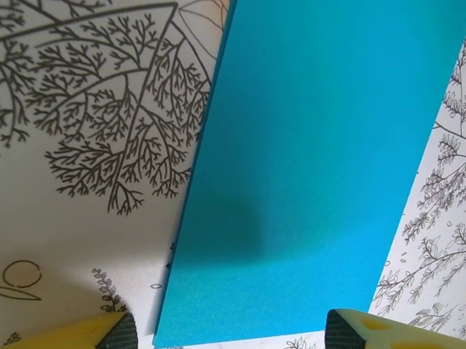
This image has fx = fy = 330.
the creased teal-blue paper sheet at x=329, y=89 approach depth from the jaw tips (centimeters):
3.3
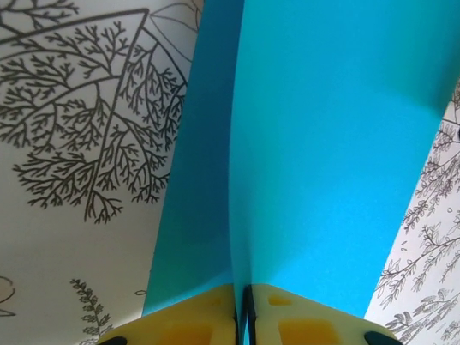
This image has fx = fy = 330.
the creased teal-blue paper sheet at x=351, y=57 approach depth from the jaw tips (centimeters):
3.7
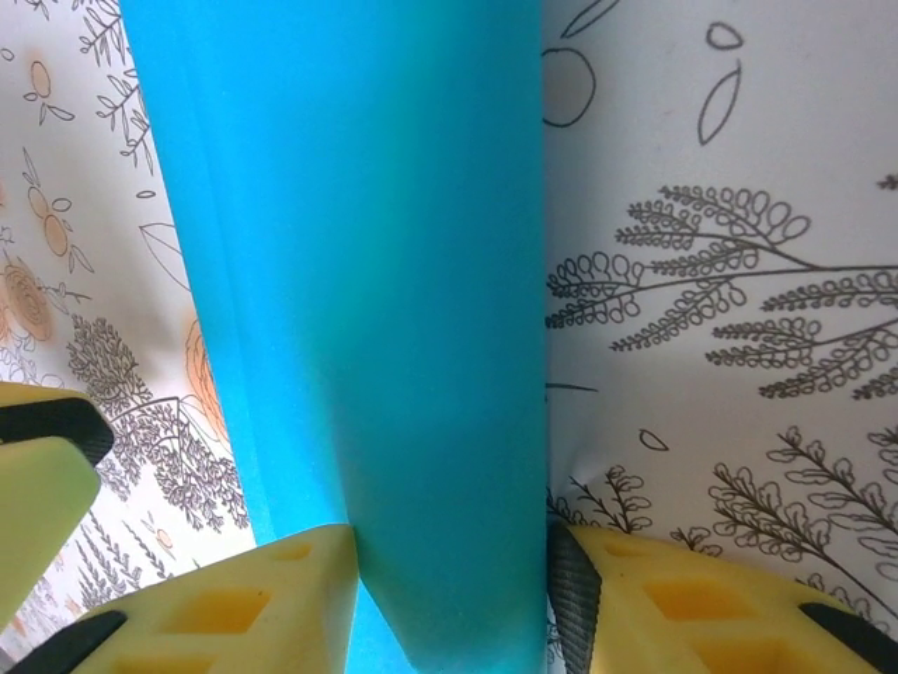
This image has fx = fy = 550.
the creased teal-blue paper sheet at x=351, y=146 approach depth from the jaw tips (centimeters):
1.0
